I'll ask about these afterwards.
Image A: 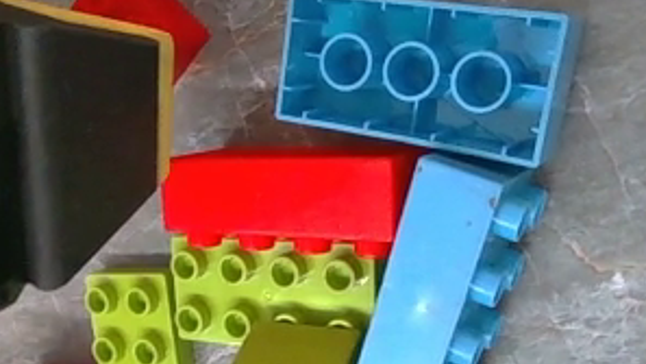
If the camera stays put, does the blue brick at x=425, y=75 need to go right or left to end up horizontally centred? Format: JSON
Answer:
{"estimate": "left"}
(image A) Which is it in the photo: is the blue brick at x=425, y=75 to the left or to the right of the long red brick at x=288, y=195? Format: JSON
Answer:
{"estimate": "right"}
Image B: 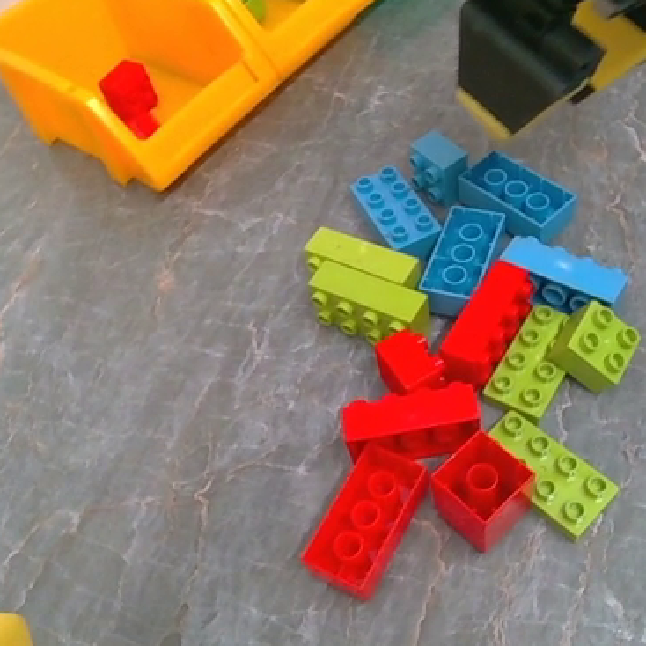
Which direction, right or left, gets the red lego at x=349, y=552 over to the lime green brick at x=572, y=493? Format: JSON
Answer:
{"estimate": "right"}
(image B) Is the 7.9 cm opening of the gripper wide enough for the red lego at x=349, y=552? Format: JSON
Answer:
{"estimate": true}
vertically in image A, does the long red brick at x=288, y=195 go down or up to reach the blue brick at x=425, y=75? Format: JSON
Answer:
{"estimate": "up"}
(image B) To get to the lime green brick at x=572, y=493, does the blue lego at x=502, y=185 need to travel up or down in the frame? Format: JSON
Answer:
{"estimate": "down"}
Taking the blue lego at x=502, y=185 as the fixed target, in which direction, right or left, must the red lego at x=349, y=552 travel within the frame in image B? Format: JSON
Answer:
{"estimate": "right"}
